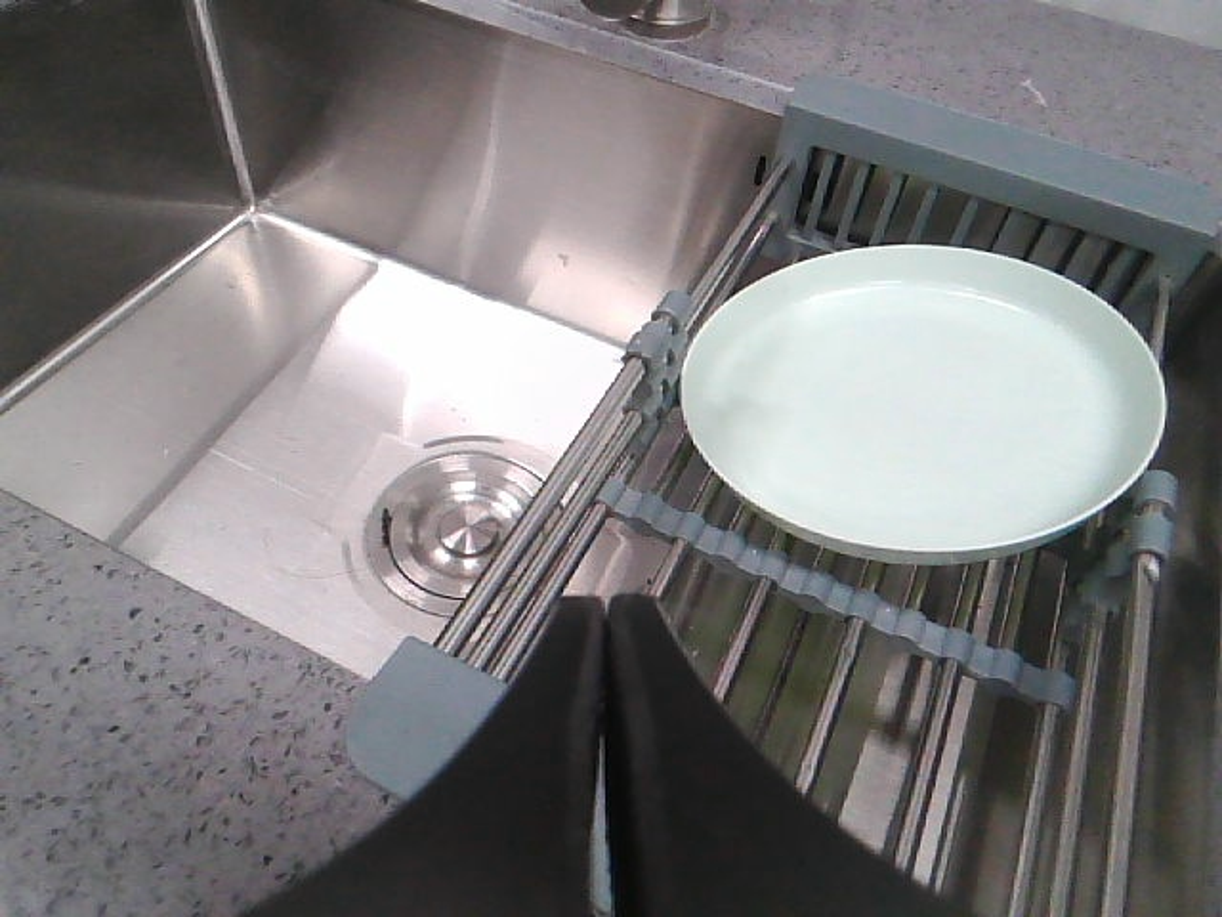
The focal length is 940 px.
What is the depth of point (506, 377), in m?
0.582
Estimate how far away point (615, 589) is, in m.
0.357
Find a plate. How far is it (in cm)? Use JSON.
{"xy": [909, 402], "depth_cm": 38.3}
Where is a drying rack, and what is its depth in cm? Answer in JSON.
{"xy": [875, 167], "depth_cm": 44.6}
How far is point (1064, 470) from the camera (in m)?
0.347
